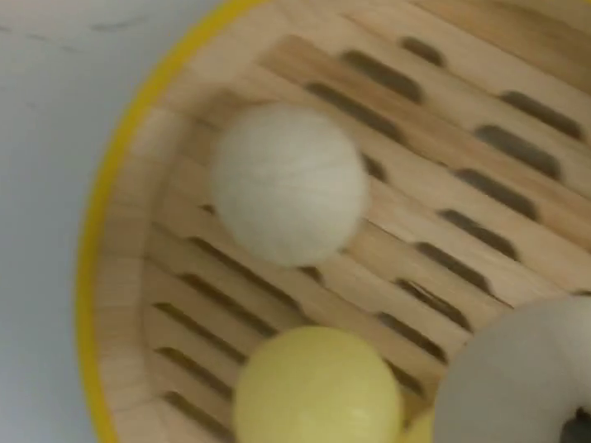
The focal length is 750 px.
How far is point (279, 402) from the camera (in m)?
0.234
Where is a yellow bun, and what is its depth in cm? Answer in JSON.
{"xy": [319, 399], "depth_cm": 22.9}
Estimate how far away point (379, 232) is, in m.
0.256
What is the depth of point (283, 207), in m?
0.230
